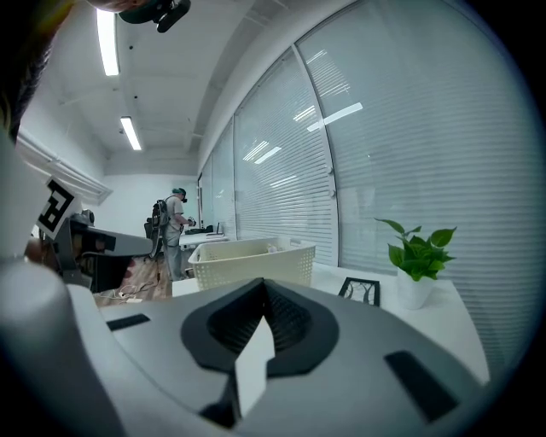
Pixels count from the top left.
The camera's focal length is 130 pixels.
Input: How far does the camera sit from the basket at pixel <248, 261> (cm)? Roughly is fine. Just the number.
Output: 29
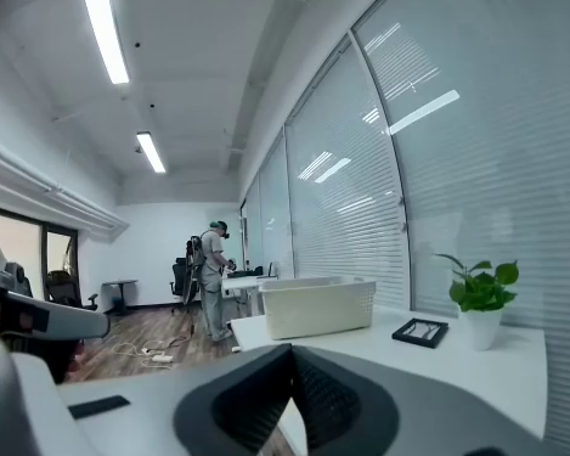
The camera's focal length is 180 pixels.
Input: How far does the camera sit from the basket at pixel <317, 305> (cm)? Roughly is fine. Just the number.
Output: 47
